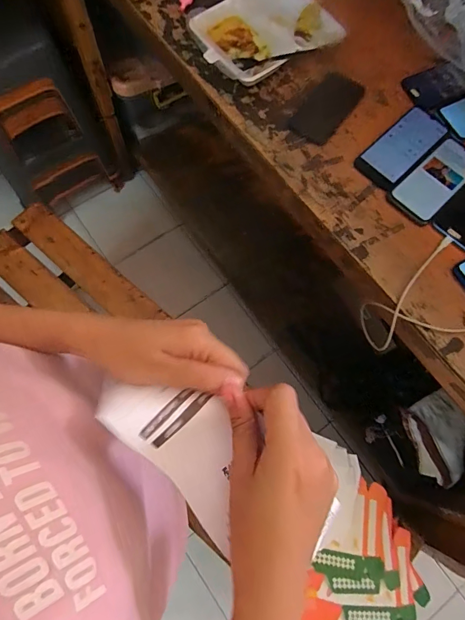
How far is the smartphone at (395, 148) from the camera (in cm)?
64.5
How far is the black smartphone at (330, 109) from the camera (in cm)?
67.0
